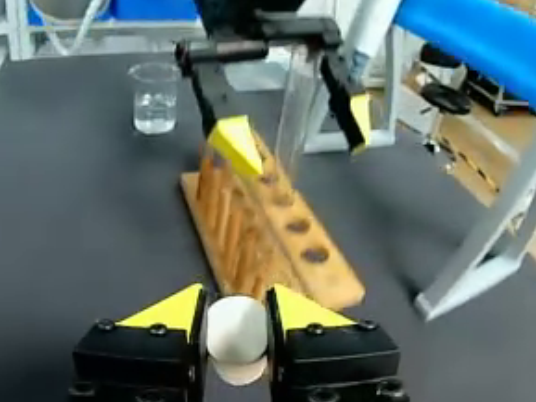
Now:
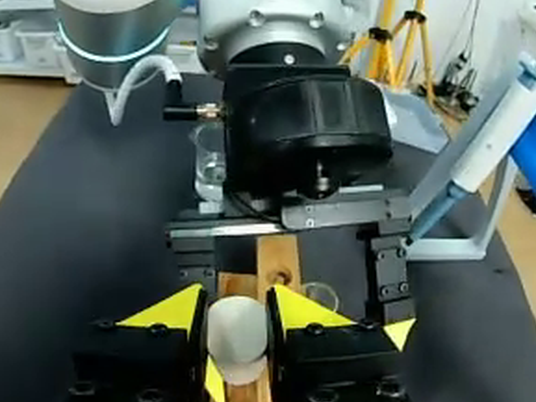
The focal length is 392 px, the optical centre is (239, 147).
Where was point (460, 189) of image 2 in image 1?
[362, 55]
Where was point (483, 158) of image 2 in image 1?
[372, 30]
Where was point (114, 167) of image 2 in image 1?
[55, 125]
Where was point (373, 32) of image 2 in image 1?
hidden
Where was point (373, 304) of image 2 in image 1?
[336, 94]
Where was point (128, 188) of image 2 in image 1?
[74, 137]
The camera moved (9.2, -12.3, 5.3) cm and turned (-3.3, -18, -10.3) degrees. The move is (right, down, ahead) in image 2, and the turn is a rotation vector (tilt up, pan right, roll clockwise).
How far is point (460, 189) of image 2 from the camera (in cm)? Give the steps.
Match in image 1: (362, 55)
Lens distortion: too large to triangulate
Depth by eye ~ 29.7 cm
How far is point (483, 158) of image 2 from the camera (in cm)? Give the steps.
Match in image 1: (372, 30)
Lens distortion: too large to triangulate
Depth by eye ~ 27.4 cm
